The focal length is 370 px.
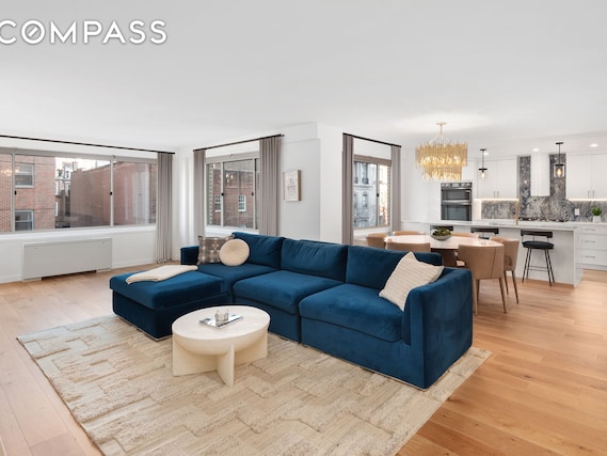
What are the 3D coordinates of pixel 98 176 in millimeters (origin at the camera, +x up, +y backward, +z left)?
(1018, -7560, 4062)

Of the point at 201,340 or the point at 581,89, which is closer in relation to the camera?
the point at 201,340

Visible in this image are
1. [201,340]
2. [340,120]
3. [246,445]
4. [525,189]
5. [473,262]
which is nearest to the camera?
[246,445]

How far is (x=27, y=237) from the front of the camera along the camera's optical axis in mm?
6578

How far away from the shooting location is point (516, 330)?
3796 mm

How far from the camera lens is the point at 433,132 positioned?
6346 millimetres

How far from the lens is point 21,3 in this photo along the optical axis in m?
2.31

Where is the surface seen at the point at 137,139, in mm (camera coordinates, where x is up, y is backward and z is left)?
(1683, -7205, 3155)

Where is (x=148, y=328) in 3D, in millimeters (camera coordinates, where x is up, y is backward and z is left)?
(-983, -3711, 1512)

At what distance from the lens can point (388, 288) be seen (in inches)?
125

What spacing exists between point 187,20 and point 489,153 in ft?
23.5

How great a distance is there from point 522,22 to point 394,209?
5.50 meters

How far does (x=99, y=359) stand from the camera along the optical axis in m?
3.25

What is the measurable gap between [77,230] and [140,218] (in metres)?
1.24

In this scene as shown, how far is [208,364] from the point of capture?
2990mm

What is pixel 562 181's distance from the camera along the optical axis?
7.50m

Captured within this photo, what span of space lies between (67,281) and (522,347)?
6.68 meters

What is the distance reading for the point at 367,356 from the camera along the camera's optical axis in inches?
116

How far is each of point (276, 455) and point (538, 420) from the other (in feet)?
5.34

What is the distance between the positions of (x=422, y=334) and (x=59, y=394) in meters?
2.59

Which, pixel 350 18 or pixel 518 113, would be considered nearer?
pixel 350 18

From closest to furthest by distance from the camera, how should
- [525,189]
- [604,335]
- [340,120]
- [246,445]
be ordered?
1. [246,445]
2. [604,335]
3. [340,120]
4. [525,189]

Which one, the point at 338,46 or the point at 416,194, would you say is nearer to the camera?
the point at 338,46
